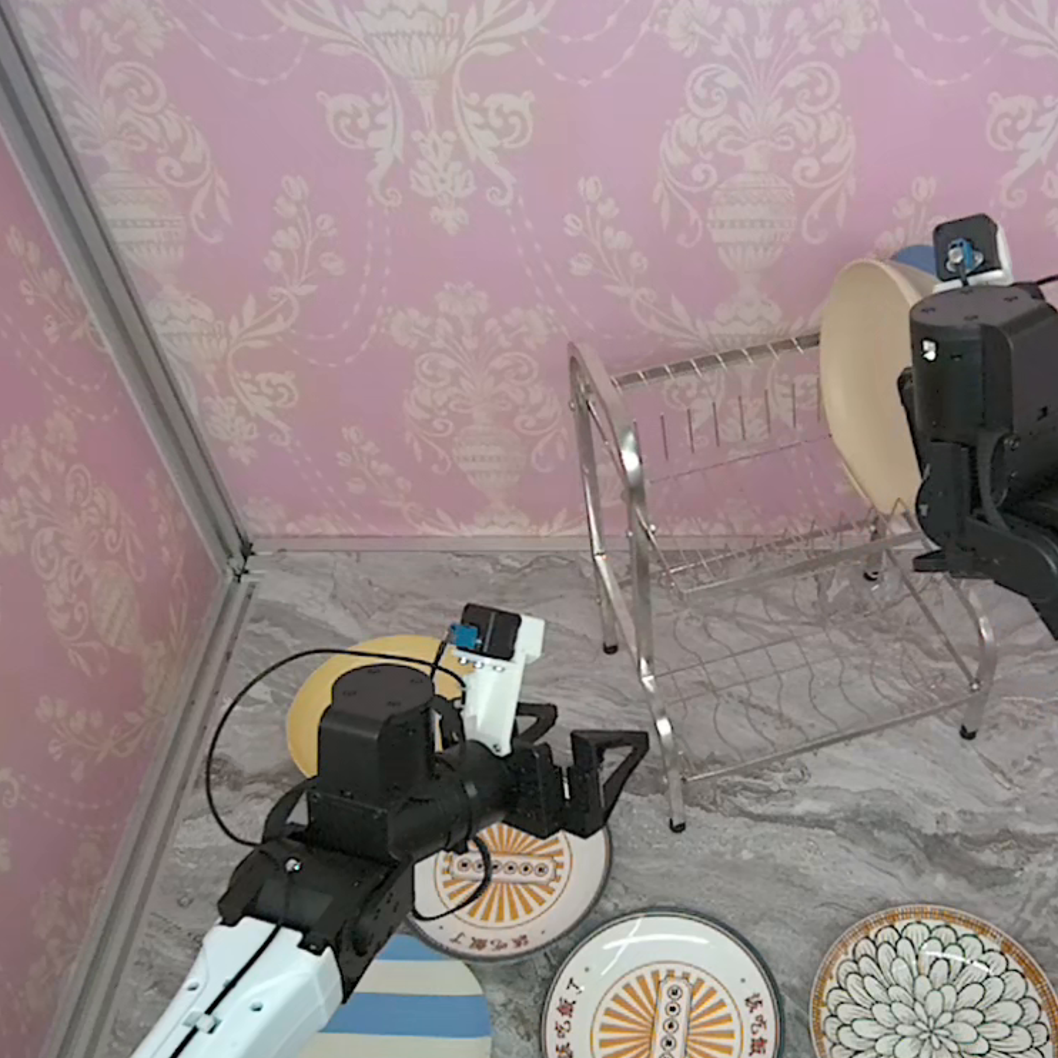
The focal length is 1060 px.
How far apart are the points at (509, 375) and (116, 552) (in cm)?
42.7
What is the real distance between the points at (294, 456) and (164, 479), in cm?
13.6
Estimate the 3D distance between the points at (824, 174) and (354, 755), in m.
0.67
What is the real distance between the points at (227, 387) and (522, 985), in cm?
69.1
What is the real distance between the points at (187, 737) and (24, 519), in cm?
29.6
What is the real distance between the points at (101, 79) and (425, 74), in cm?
26.9
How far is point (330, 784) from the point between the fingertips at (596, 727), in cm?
22.9
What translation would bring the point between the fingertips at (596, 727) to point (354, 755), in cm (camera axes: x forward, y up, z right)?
-19.9, 0.1, -11.5
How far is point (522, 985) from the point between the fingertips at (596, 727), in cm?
27.5
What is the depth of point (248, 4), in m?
0.83
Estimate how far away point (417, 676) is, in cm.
61.6
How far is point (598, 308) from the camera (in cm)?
103.4
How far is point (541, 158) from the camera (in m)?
0.93
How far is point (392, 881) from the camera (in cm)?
57.7
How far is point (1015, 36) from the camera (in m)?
0.84
